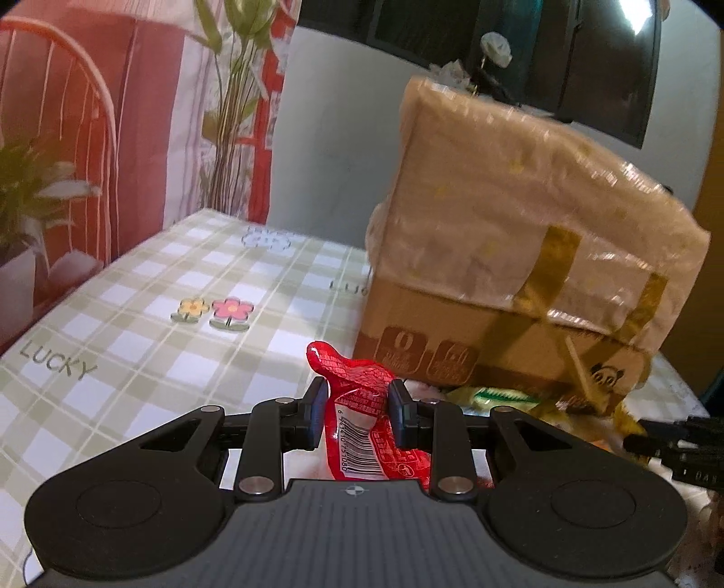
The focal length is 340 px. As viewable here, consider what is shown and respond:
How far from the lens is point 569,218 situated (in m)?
0.188

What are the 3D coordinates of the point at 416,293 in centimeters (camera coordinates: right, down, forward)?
(4.3, -1.0, 23.6)

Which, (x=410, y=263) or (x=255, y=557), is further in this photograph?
(x=410, y=263)

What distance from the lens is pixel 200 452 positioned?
0.069 meters

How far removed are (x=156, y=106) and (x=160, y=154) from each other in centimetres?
7.7

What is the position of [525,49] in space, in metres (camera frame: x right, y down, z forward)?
(0.930, -1.400, 1.269)

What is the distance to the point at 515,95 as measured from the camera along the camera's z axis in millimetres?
1376

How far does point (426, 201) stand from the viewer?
20.3 cm

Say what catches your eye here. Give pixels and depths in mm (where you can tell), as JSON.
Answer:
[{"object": "red snack packet", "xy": [358, 425]}, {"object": "checked tablecloth", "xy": [136, 317], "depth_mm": 271}]

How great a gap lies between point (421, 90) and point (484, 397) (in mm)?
207

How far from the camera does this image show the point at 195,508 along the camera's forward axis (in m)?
0.050

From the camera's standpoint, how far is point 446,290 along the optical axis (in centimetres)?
23.0

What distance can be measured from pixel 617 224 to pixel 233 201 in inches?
26.77

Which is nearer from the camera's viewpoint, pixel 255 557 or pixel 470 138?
pixel 255 557

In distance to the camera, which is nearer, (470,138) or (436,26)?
(470,138)

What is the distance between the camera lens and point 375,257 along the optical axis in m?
0.238

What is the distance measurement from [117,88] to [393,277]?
15.53 inches

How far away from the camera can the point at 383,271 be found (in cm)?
23.3
